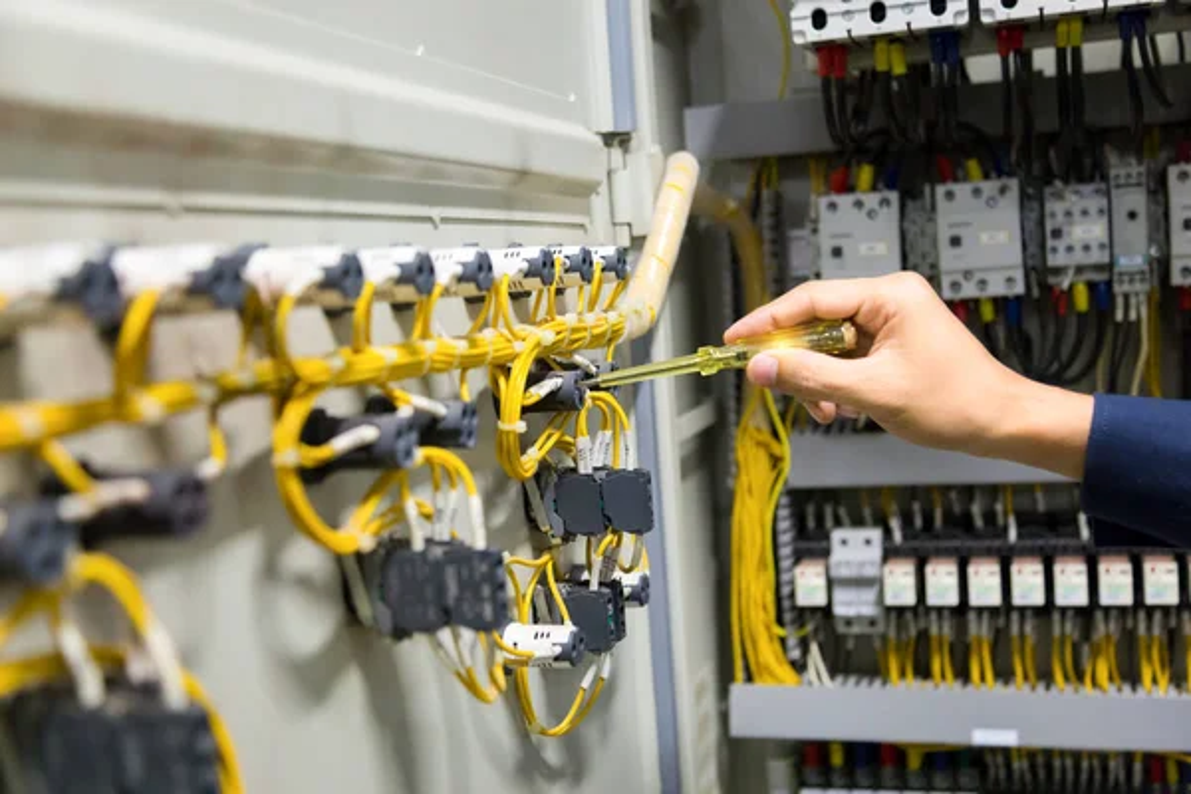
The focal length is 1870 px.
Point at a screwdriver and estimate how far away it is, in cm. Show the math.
Location: (737, 354)
Edges: (582, 384), (854, 330)
Span in pixels = sqrt((854 - 582)^2 + (384 - 330)^2) = 277 px
True span: about 14.9 cm
Depth = focal length * true span / span in pixels = 1870 * 14.9 / 277 = 100.6 cm
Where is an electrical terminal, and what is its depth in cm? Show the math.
Location: (306, 274)
Edges: (245, 270), (362, 278)
Span in pixels = sqrt((362 - 245)^2 + (278 - 270)^2) = 117 px
True span: about 4.7 cm
Depth = focal length * true span / span in pixels = 1870 * 4.7 / 117 = 75.1 cm
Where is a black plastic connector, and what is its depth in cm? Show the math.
Location: (145, 517)
Edges: (46, 495), (209, 503)
Span in pixels = sqrt((209 - 46)^2 + (503 - 495)^2) = 163 px
True span: about 5.9 cm
Depth = focal length * true span / span in pixels = 1870 * 5.9 / 163 = 67.7 cm
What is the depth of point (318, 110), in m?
0.811
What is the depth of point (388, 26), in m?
0.890
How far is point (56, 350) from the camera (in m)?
0.695
